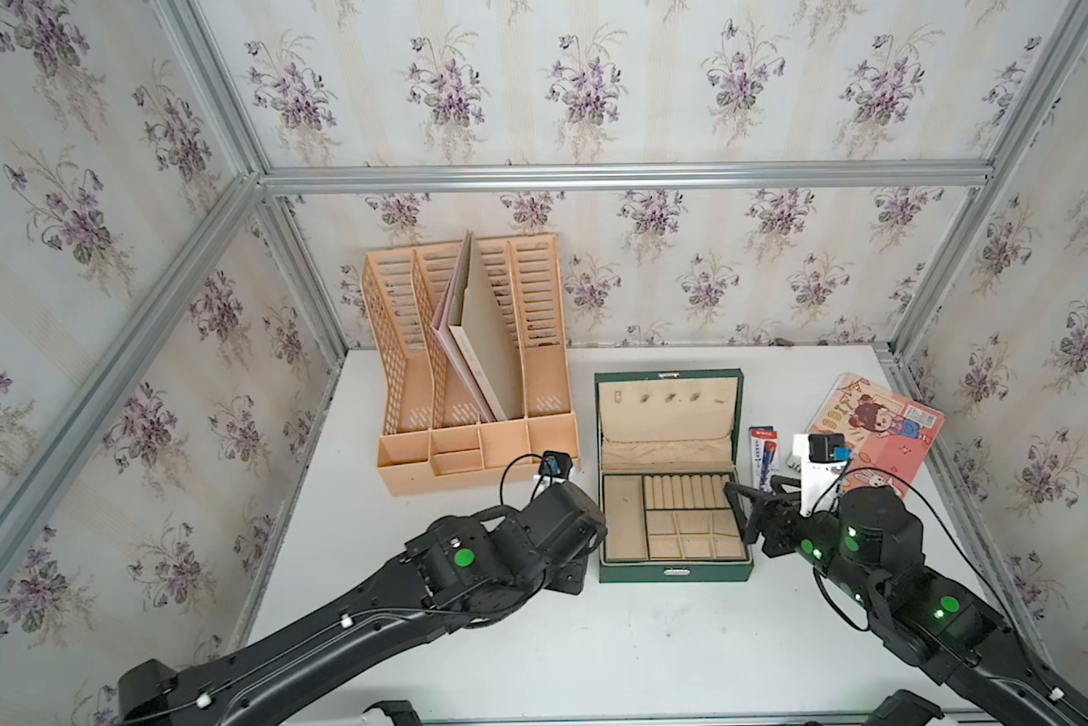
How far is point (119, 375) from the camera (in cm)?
66.0
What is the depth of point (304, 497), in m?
1.027
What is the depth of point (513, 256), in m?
1.041
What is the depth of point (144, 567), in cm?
74.4
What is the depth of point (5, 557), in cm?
52.9
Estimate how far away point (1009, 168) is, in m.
0.943
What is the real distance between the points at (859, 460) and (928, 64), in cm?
62.9
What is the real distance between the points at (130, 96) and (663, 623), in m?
0.980
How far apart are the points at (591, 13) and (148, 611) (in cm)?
98.5
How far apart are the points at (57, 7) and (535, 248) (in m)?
0.662
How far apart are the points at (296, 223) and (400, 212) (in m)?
0.181
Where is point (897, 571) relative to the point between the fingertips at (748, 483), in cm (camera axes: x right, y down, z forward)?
8.4, 5.3, -20.7
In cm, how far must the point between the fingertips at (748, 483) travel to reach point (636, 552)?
23.7
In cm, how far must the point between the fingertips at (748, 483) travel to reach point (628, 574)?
25.5
